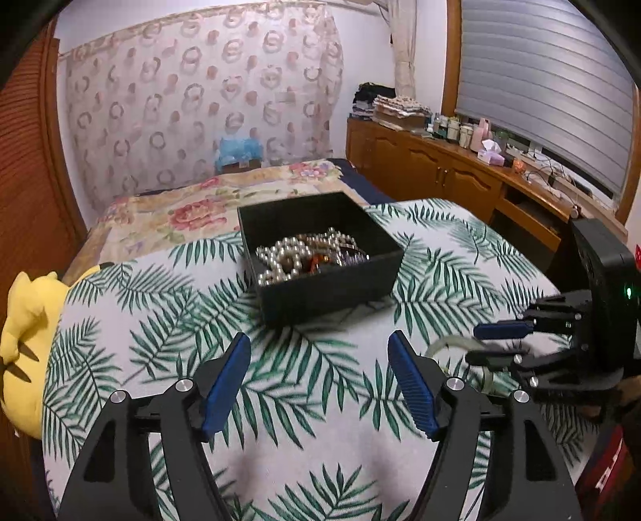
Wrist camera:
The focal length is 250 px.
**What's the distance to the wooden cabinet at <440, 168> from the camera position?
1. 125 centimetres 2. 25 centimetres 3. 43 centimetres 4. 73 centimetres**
1

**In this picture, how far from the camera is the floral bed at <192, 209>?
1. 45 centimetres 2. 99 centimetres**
2

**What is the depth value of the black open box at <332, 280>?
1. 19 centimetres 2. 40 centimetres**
1

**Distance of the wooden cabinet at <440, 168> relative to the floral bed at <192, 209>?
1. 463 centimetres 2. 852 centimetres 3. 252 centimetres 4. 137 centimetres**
4

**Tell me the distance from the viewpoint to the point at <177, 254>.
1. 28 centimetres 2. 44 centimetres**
1

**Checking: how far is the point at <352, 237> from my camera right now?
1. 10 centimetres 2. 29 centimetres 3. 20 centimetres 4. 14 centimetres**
2

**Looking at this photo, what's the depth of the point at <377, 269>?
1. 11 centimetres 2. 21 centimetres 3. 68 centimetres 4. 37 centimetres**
2

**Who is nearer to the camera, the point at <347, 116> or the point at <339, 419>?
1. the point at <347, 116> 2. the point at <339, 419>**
2

